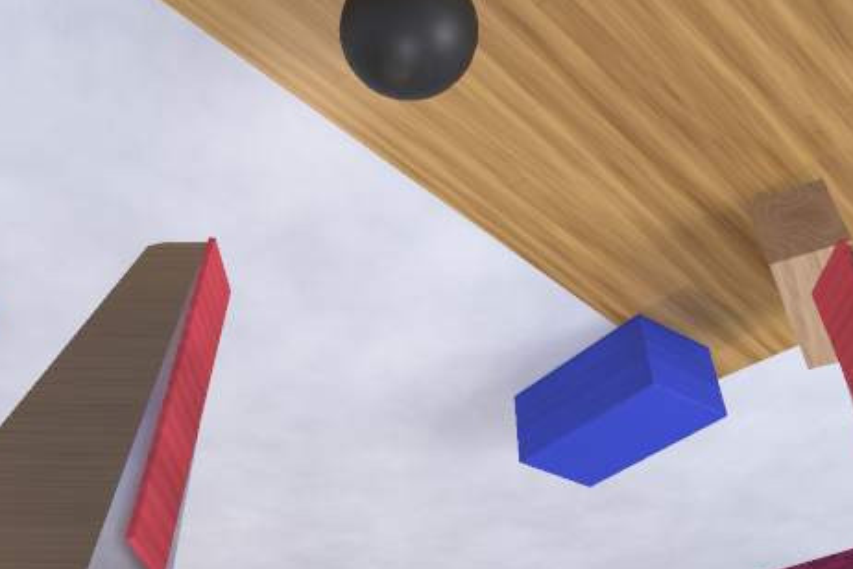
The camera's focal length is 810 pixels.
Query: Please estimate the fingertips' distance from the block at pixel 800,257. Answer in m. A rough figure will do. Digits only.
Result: 0.19
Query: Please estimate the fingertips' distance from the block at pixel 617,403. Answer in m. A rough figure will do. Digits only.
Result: 0.24
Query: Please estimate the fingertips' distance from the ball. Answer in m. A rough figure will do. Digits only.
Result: 0.11
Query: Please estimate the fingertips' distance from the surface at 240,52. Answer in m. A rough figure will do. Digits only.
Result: 0.16
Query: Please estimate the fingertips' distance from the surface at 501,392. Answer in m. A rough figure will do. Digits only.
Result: 0.29
